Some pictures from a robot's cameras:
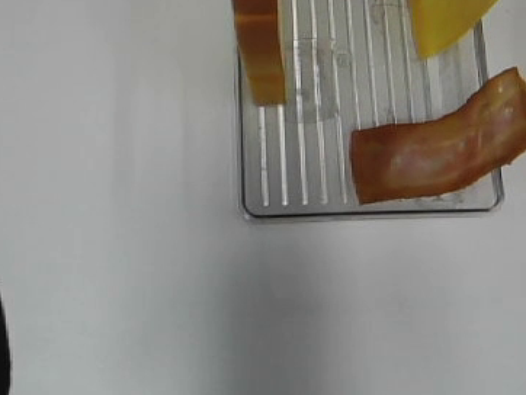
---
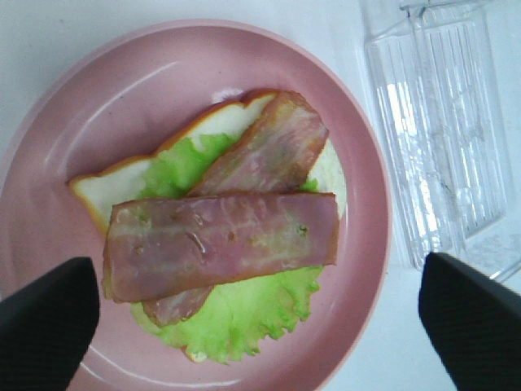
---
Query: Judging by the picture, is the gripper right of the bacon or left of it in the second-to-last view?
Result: left
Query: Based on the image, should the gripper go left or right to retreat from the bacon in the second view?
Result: right
